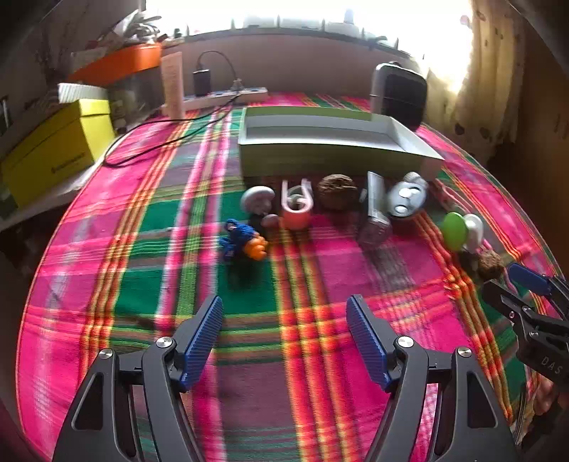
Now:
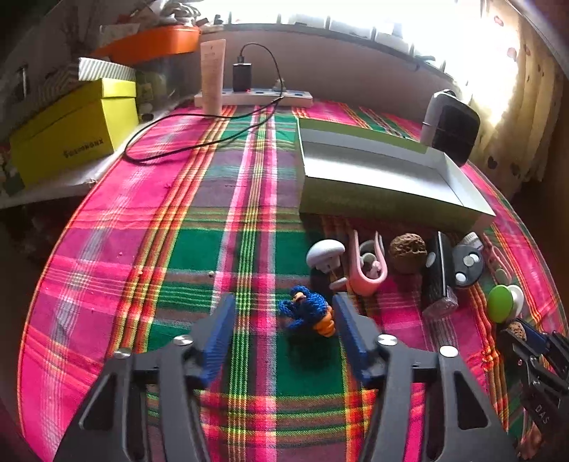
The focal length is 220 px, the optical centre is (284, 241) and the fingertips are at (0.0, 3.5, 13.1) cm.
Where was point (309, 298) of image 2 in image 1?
[238, 225]
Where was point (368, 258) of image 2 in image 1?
[296, 198]
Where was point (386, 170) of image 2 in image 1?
[330, 138]
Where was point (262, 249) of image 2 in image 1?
[210, 207]
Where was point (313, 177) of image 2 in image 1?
[246, 144]
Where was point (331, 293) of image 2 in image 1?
[264, 229]
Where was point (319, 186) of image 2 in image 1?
[253, 151]
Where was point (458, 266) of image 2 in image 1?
[397, 199]
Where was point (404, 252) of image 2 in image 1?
[329, 189]
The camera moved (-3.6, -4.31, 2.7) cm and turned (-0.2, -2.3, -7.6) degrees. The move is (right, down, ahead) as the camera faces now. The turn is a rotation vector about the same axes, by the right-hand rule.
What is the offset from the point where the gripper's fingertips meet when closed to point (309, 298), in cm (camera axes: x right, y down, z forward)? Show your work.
Match in image 1: (238, 225)
Lens distortion: small
Without the rotation = (238, 225) rotated by (0.2, 2.3, 7.6) degrees = (250, 219)
Disparity in y = 219 - 298 = -79 px
Pixels from centre = 219 - 241 = -22 px
Depth = (focal length * move down - pixels from centre * move ahead) / disparity = (220 * (-4.31) - (-22) * 2.7) / (-79) = (-948.2 - (-59.4)) / (-79) = -888.8 / (-79) = 11.3 cm
Right of the camera = (x - centre x) * depth / focal length = (309 - 284) * 11.3 / 220 = 1.3 cm
Down from the camera = (y - centre y) * depth / focal length = (298 - 241) * 11.3 / 220 = 2.9 cm
From the fingertips = (right, down, depth) - fingertips = (1.3, 2.9, 11.3) - (0.0, 3.5, 13.1) = (1.3, -0.6, -1.8) cm
Is that point where the fingertips would close? yes
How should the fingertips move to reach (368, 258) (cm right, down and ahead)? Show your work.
Match in image 1: (296, 198)
Lens distortion: small
Without the rotation = (296, 198) rotated by (0.2, 2.3, 7.6) degrees = (311, 200)
Disparity in y = 200 - 258 = -58 px
Pixels from centre = 200 - 241 = -41 px
Depth = (focal length * move down - pixels from centre * move ahead) / disparity = (220 * (-4.31) - (-41) * 2.7) / (-58) = (-948.2 - (-110.7)) / (-58) = -837.5 / (-58) = 14.4 cm
Right of the camera ≈ 5.8 cm
Down from the camera ≈ 1.1 cm
From the fingertips = (right, down, depth) - fingertips = (5.8, 1.1, 14.4) - (0.0, 3.5, 13.1) = (5.8, -2.4, 1.3) cm
Is that point where the fingertips would close? no
